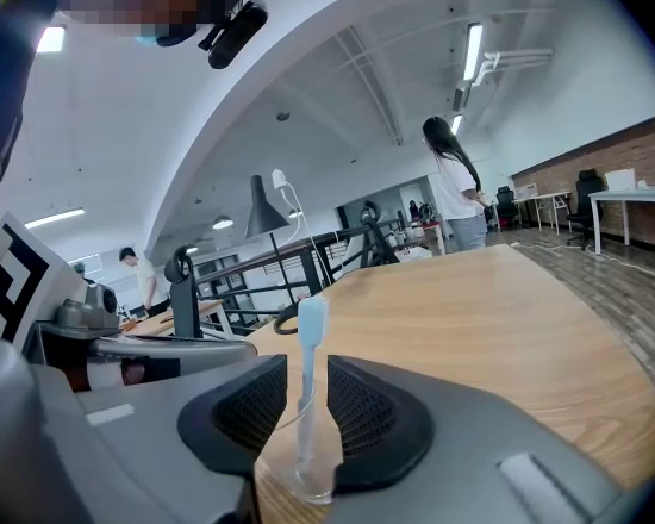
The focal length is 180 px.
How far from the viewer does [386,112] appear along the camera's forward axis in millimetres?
3130

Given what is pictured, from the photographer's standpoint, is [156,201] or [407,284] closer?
[407,284]

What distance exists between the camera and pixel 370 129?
3.803m

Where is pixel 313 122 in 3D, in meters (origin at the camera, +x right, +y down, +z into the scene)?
(-0.212, -2.747, 3.003)

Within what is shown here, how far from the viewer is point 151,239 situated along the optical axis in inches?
105.08

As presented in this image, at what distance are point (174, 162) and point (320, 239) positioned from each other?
1914 millimetres

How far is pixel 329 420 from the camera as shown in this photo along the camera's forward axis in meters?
0.181

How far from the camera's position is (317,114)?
2.829 metres

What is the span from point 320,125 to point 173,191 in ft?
9.944

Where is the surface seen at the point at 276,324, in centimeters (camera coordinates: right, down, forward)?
(-15.4, 19.4, 52.2)

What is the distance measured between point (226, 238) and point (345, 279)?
4671 millimetres

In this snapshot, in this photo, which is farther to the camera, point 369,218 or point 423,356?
point 369,218

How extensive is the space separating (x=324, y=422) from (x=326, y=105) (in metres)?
3.932

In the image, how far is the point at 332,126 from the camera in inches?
131.71

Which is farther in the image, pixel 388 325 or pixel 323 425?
pixel 388 325

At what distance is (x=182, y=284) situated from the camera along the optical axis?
0.740 metres

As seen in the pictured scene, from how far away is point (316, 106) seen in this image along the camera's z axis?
261.0 centimetres

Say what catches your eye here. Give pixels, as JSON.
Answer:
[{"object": "pale toothbrush", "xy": [312, 312]}, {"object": "small clear cup", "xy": [304, 473]}]
